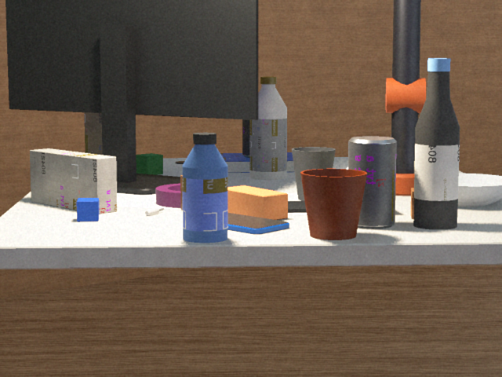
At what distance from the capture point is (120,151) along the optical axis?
182.3cm

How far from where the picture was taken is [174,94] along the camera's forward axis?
5.846 ft

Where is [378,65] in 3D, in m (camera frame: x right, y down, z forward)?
(0.668, -0.643, 5.490)

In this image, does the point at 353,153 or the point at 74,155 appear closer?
the point at 353,153

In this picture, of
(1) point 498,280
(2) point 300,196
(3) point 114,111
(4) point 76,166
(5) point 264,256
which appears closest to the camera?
(5) point 264,256

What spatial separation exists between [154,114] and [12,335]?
7.489ft

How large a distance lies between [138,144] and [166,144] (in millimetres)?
147

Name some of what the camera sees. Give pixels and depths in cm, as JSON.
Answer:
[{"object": "cube", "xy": [150, 163], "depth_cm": 199.8}, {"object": "bottle", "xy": [437, 154], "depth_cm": 141.5}]

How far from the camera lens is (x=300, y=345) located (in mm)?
3748

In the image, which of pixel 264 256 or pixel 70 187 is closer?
pixel 264 256

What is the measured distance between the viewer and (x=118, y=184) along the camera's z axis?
1806 millimetres

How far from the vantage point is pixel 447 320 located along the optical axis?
4.07 meters

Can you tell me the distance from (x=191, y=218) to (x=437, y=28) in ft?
15.04

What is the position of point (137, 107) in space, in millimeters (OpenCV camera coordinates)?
(-197, -140, 1825)

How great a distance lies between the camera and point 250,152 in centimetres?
195.4

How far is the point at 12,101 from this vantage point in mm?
1972

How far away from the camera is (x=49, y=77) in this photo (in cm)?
191.9

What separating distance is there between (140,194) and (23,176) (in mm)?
2799
